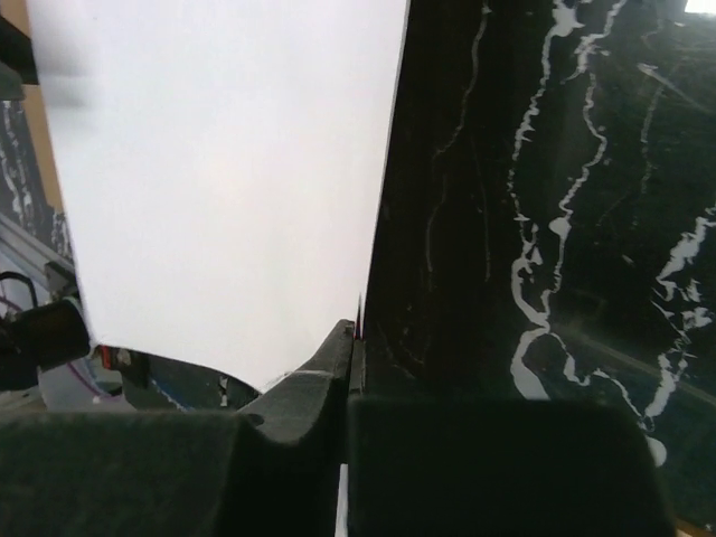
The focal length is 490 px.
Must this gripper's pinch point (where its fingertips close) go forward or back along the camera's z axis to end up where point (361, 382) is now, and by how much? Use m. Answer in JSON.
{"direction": "back", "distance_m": 0.057}

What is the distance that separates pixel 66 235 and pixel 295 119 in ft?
1.243

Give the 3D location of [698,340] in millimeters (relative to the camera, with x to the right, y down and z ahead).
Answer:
(114, 24, 155)

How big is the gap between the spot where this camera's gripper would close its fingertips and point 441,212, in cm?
8.1

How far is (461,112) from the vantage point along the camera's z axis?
0.188 metres

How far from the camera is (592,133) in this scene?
160 mm

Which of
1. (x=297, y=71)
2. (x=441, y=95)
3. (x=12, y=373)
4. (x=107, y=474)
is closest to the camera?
(x=107, y=474)

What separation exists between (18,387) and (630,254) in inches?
19.43

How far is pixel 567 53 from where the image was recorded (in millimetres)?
158

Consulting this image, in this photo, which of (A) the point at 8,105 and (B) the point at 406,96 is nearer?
(B) the point at 406,96

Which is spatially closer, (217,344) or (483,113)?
(483,113)

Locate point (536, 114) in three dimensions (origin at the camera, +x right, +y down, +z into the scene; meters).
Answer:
(0.064, -0.055, 0.170)

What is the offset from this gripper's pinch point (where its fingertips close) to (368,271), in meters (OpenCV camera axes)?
(0.006, -0.018, 0.092)

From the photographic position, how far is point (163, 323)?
0.290m

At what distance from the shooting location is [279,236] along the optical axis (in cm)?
25.0

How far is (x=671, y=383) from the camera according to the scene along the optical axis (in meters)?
0.164

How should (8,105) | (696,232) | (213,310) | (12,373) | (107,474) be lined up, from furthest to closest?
(8,105) > (12,373) > (213,310) > (696,232) > (107,474)

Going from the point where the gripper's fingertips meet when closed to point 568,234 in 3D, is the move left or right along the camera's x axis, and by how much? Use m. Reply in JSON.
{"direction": "right", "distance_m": 0.078}

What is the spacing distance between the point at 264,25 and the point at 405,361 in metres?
0.170

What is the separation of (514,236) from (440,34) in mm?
83

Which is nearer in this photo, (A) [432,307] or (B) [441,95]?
(B) [441,95]

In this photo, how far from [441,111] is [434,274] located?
70 millimetres

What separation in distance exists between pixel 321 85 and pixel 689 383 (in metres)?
0.187

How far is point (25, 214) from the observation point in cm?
55.8

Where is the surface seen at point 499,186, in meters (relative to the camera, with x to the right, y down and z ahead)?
(0.055, -0.032, 0.186)

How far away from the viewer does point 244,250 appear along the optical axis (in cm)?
25.9

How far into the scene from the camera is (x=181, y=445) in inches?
1.26
